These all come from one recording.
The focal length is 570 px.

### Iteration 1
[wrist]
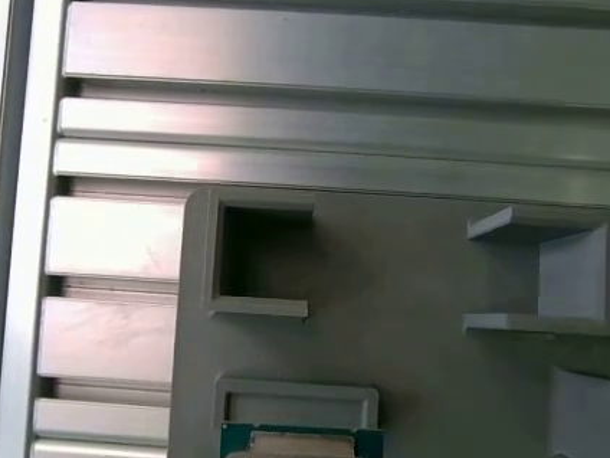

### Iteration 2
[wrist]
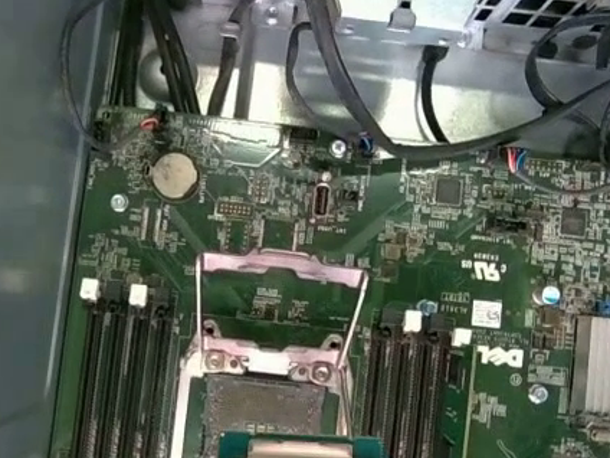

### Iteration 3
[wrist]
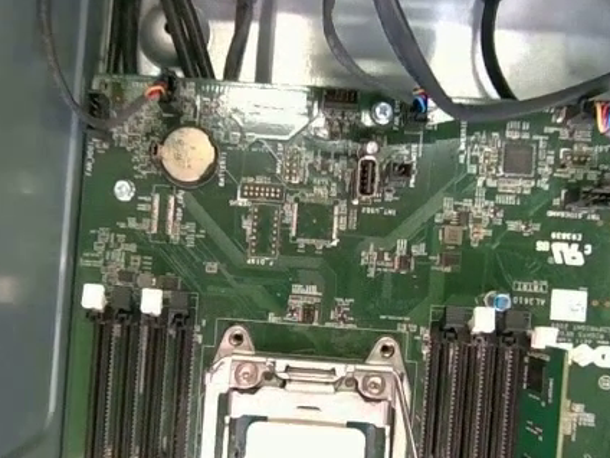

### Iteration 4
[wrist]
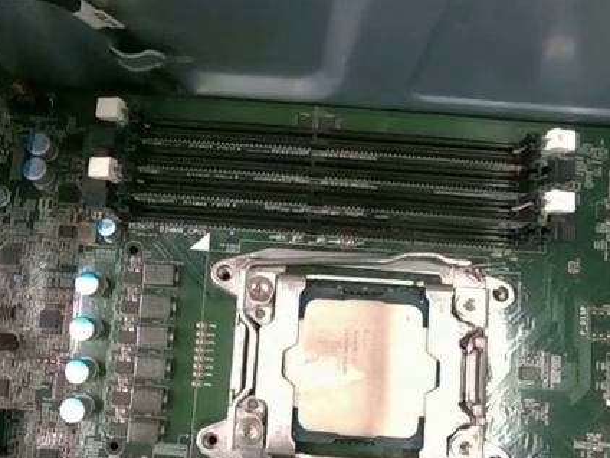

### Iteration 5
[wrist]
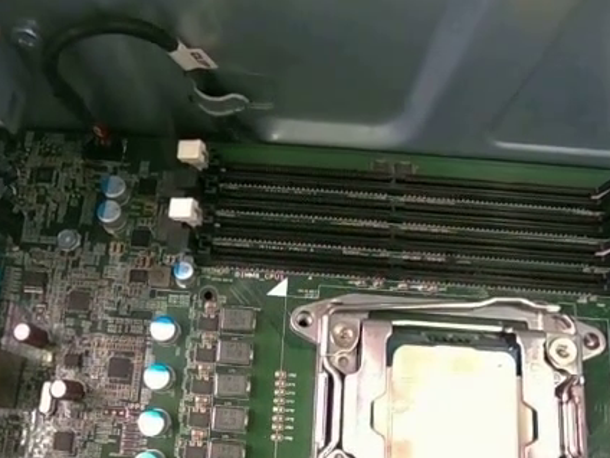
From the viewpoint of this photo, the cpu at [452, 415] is 17 cm away.
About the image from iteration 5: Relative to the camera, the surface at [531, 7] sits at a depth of 14 cm.
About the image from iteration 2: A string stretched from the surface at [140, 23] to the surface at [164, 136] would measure 6 cm.
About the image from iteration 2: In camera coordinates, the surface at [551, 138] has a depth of 29 cm.
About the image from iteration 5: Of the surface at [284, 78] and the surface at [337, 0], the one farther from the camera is the surface at [284, 78].
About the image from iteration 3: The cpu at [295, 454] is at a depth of 20 cm.
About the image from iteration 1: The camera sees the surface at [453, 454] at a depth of 21 cm.
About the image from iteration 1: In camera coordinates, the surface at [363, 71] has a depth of 23 cm.
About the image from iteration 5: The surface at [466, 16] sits 15 cm from the camera.
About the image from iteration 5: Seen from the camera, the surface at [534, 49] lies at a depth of 16 cm.
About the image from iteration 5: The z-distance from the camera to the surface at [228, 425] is 17 cm.
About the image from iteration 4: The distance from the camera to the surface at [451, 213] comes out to 20 cm.
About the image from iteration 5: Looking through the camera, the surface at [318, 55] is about 17 cm away.
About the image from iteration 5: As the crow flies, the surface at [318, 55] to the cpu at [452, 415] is 11 cm.
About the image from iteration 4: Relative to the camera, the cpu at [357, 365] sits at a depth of 18 cm.
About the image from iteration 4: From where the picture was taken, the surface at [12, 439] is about 18 cm away.
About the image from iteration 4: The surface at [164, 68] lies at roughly 20 cm from the camera.
